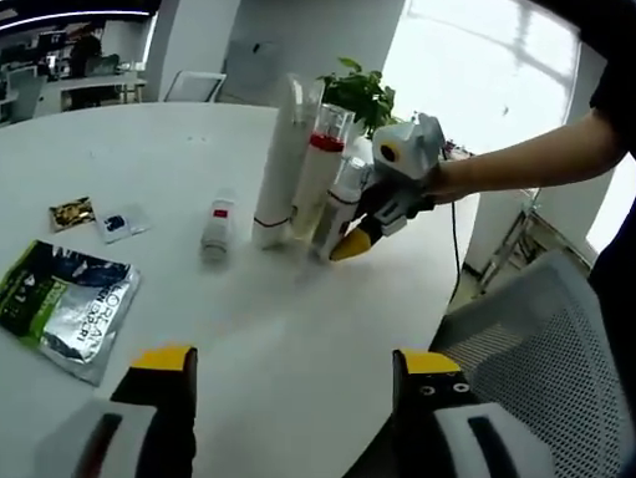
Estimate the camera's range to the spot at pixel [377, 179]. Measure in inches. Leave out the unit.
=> 13.0
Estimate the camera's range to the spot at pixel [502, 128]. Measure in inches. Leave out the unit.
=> 67.9
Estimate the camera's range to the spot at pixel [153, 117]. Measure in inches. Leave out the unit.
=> 24.9
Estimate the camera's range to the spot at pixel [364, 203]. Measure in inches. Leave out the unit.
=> 13.3
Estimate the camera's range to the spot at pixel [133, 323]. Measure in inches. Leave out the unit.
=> 6.4
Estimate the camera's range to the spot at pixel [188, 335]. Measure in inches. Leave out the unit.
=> 7.0
